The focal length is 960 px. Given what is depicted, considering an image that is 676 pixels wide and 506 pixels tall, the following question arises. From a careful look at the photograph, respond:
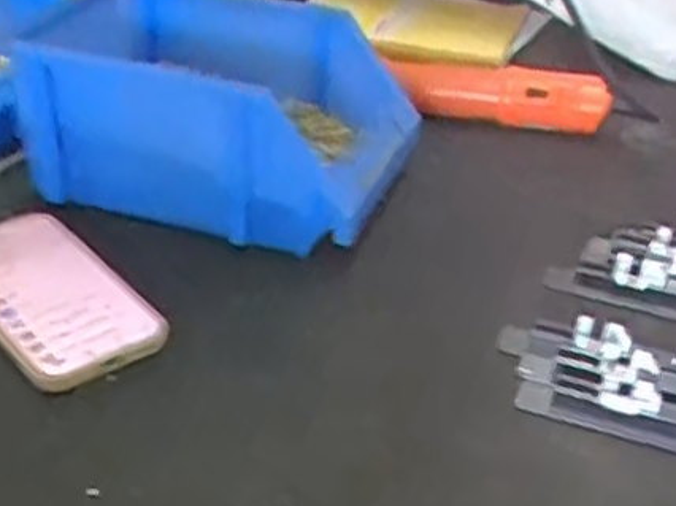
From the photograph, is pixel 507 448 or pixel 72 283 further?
pixel 72 283

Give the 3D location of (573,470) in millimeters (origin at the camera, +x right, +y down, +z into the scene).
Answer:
(113, 104, 454)

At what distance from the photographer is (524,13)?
858 millimetres

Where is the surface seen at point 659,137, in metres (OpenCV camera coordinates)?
(0.249, -0.090, 0.738)

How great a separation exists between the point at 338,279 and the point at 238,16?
220 mm

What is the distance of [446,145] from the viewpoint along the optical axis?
694 millimetres

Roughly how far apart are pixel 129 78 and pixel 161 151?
4.8 cm

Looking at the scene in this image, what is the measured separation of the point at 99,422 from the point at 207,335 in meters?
0.08

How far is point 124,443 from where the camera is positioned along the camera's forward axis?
474mm

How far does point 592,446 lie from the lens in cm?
47.5

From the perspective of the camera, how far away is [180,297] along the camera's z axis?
56.4cm

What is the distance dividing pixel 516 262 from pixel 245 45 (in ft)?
0.80

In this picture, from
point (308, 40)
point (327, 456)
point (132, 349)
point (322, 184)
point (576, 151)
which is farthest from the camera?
point (576, 151)

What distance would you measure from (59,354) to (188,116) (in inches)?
6.44

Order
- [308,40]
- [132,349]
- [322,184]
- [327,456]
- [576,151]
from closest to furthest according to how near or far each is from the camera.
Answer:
1. [327,456]
2. [132,349]
3. [322,184]
4. [308,40]
5. [576,151]

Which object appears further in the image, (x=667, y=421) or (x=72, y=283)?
(x=72, y=283)

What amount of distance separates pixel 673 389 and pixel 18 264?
37.9cm

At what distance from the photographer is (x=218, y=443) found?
0.47m

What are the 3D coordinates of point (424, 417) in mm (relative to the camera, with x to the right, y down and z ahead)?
(44, 84, 485)

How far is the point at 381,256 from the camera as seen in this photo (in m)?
0.61

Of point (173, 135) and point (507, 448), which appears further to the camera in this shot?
point (173, 135)

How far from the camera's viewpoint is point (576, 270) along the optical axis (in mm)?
587

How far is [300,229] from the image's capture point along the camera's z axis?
1.932 feet
